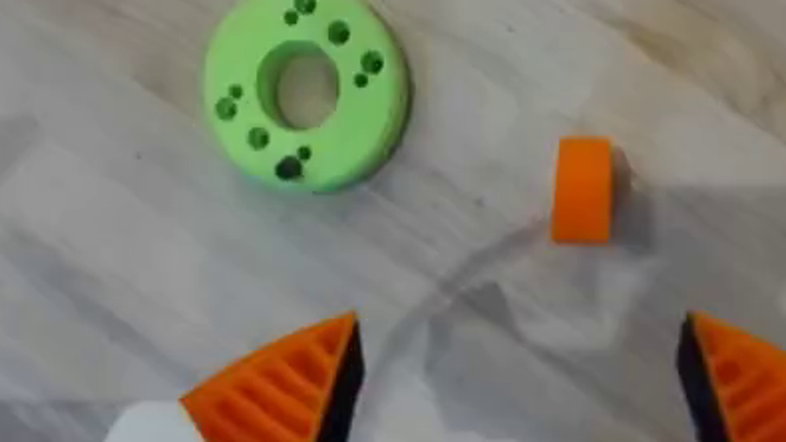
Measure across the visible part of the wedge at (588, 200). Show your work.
Real size ≈ 4.1 cm
Edges: (585, 244), (593, 136)
Apparent size = √((593 − 585)² + (244 − 136)²) = 108 px
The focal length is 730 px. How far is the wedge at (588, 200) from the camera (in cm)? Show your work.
Depth = focal length × real size / apparent size = 730 × 4.1 / 108 = 27.7 cm
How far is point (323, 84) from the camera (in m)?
0.33
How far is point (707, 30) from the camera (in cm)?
31.7
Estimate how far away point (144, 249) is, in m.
0.35
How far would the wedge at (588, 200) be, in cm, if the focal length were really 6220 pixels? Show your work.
Depth = focal length × real size / apparent size = 6220 × 4.1 / 108 = 236.1 cm
